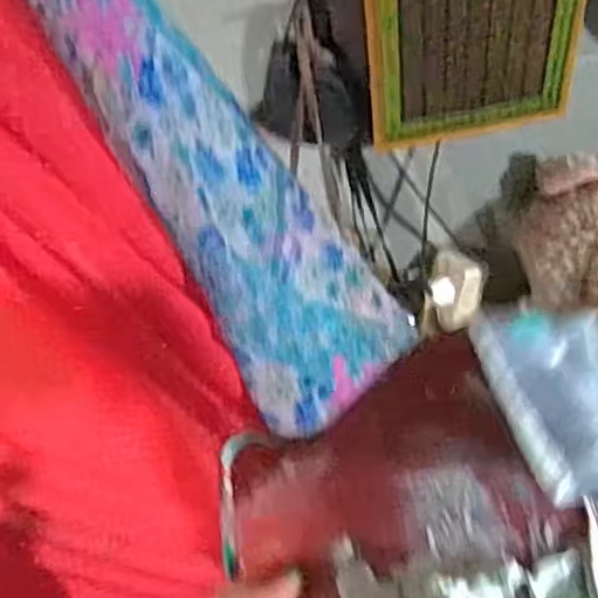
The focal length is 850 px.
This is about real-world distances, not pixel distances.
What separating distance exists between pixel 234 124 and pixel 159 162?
76 mm

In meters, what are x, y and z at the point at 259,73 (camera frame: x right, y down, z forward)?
(-0.033, -0.209, 0.815)

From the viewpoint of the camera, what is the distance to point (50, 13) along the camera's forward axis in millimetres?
574

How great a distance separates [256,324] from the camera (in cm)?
66.8

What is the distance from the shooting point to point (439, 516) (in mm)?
313

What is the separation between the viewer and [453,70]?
2.524 feet

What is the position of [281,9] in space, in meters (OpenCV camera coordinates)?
(-0.012, -0.253, 0.768)

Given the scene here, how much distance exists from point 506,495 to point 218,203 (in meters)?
0.391

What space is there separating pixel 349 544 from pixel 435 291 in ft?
2.299

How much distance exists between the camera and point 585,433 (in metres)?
0.279

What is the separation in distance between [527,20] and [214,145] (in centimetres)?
31.2

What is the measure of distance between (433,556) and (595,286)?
0.612 metres

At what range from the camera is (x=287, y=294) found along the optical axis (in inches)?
27.29

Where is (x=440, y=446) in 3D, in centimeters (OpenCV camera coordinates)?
(5.6, 5.9, 32.9)

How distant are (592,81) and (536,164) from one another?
0.107m

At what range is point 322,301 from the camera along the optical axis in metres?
0.721

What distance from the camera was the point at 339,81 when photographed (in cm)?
78.7

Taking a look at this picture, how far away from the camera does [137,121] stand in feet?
1.985
